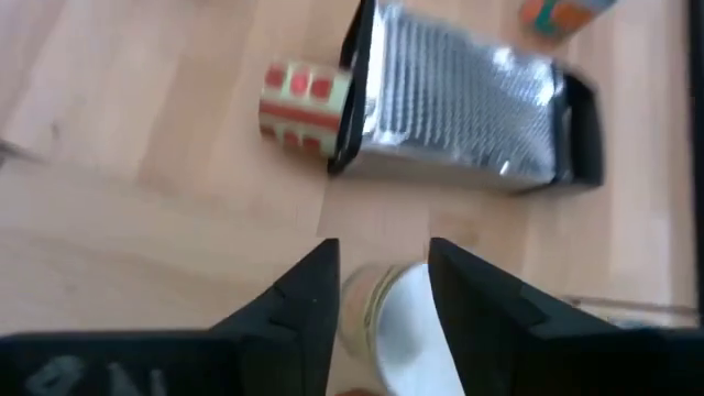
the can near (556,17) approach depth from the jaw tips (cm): 28.8
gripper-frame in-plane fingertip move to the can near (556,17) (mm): right 188; up 98
